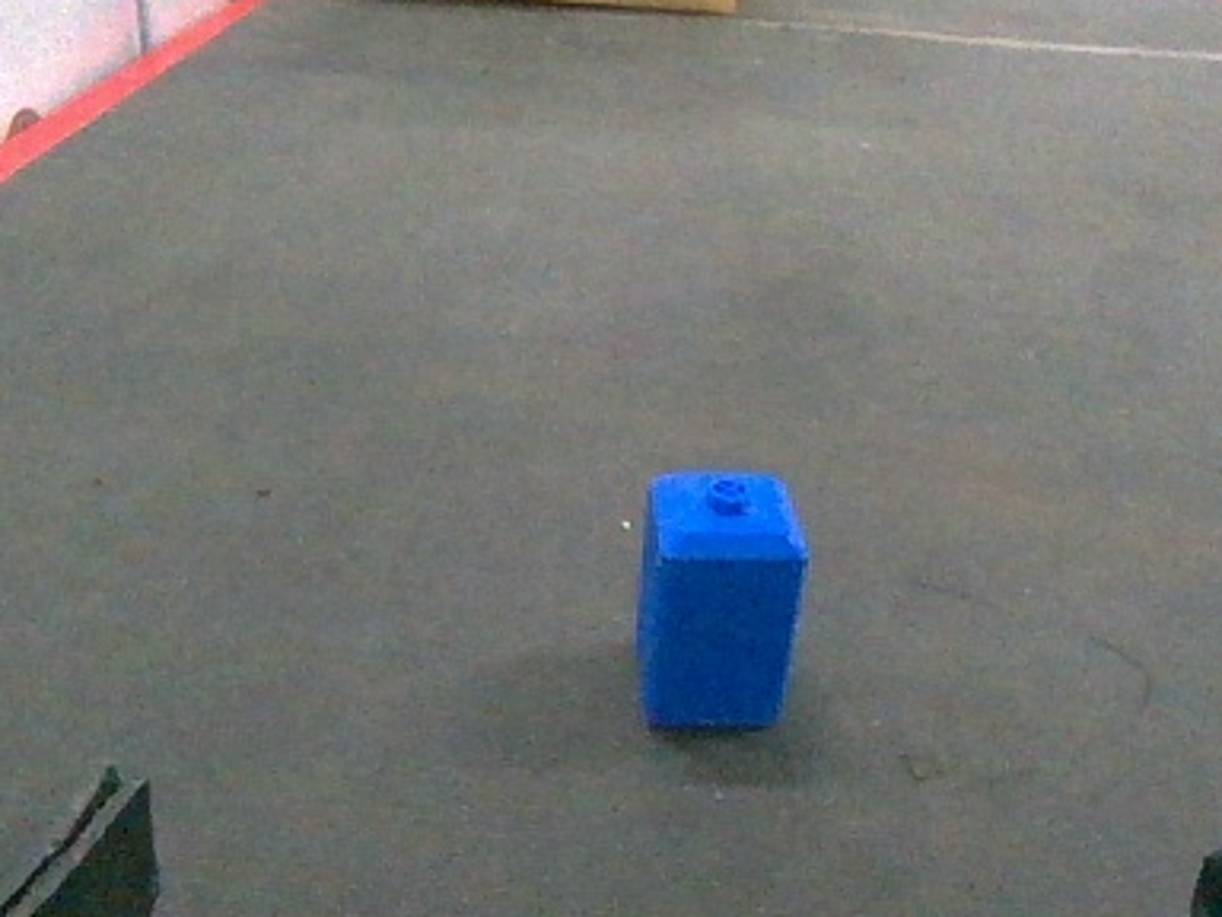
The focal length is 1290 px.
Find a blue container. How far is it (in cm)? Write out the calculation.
Position in the image: (723, 542)
Edge pixels: (722, 476), (722, 727)
Size in pixels = 727 - 476 = 251 px
Actual size ≈ 8.3 cm
Depth = focal length * actual size / size in pixels = 1290 * 8.3 / 251 = 42.7 cm
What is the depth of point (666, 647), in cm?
40.5
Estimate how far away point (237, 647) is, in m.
0.452
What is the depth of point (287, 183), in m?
0.910
